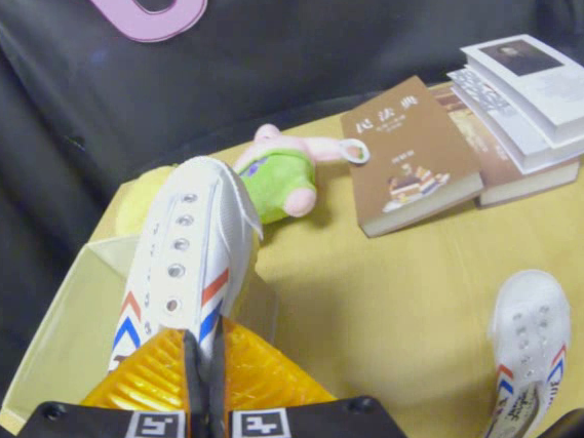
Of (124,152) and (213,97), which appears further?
(124,152)

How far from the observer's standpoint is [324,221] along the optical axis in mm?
476

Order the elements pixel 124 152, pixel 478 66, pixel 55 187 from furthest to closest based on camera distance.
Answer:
pixel 124 152, pixel 55 187, pixel 478 66

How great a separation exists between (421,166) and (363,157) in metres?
0.098

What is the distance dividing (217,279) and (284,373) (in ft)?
0.194

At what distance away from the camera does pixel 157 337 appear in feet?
0.387

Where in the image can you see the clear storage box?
(56,330)

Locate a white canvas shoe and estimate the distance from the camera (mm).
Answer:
(185, 259), 146 mm

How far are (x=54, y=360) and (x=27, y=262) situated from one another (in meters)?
0.569

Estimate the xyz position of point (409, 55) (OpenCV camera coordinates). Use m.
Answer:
(0.289, -0.401, 0.648)

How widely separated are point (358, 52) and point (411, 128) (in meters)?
0.343

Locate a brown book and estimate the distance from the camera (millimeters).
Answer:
(411, 155), 422 millimeters

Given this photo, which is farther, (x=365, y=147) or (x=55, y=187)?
(x=55, y=187)

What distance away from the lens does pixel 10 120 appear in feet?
2.046

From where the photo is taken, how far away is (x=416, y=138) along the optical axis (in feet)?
1.423

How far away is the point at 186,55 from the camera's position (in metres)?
0.685

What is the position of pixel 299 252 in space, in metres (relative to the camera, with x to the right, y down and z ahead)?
(0.011, 0.053, 0.457)

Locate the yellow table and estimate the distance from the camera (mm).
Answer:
(416, 300), 348 mm

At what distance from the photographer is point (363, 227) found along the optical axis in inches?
16.44

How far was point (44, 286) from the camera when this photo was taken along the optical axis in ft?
2.257

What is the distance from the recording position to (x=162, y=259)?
0.482 feet
